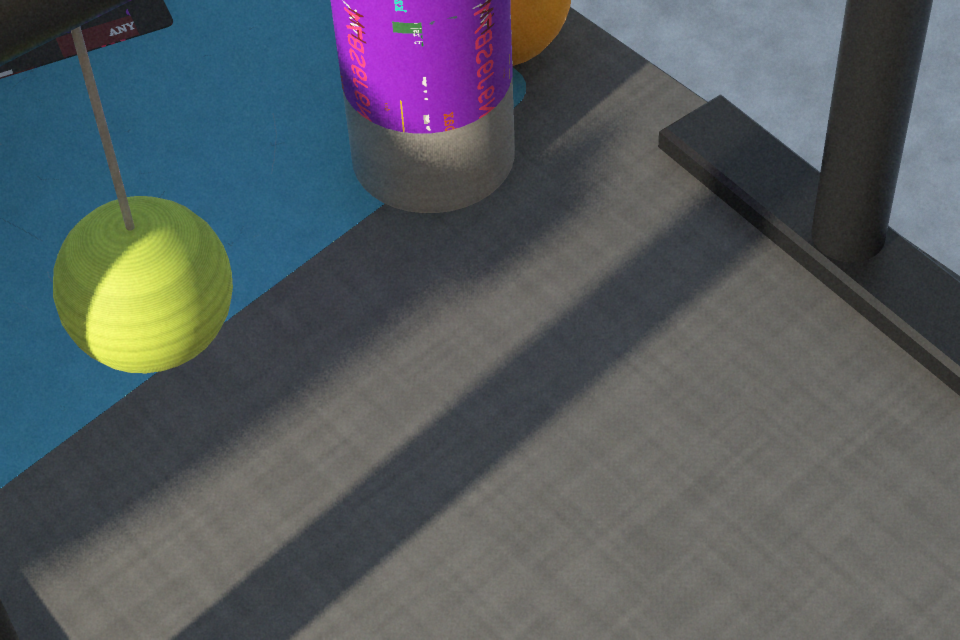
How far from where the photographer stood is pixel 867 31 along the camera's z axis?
0.540 m

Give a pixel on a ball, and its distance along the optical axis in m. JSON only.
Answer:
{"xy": [142, 285], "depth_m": 0.393}

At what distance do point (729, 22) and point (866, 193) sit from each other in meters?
1.519

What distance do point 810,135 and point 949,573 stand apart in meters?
1.443

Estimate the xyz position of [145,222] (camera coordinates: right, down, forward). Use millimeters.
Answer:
(-73, -21, 398)

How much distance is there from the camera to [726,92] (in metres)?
2.000

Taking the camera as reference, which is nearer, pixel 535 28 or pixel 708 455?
pixel 708 455

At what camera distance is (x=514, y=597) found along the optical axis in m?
0.553

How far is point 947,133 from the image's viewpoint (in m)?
1.948

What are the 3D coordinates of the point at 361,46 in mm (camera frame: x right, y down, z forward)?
(-39, -90, 601)

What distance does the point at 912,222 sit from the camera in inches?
73.62

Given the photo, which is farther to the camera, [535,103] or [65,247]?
[535,103]

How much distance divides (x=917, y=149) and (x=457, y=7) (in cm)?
143.3

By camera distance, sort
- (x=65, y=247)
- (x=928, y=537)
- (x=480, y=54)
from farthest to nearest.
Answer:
1. (x=480, y=54)
2. (x=928, y=537)
3. (x=65, y=247)

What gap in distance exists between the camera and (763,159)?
0.648 meters

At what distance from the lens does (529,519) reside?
1.871ft

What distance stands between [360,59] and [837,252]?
172mm

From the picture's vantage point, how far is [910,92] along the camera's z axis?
1.840 ft
